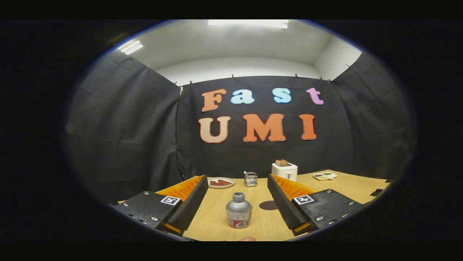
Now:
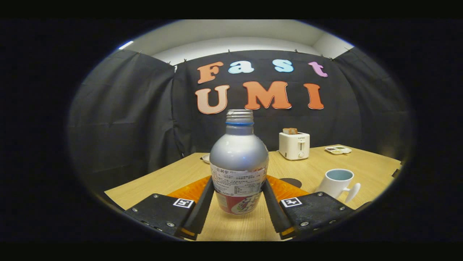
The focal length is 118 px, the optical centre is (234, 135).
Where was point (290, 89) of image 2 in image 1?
[286, 121]
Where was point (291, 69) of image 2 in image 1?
[289, 98]
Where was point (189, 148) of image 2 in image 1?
[189, 171]
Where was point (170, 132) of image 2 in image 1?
[173, 155]
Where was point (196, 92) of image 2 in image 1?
[200, 121]
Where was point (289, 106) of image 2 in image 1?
[284, 138]
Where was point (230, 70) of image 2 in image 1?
[232, 99]
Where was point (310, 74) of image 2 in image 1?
[307, 104]
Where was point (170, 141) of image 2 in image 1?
[172, 163]
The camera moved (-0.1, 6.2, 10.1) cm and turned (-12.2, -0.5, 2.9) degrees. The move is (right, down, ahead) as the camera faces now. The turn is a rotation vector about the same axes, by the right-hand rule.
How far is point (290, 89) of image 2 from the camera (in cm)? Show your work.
Match in image 1: (286, 121)
Lens distortion: too large to triangulate
Estimated depth ≈ 81.9 cm
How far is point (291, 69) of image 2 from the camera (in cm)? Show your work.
Match in image 1: (289, 98)
Lens distortion: too large to triangulate
Estimated depth ≈ 79.0 cm
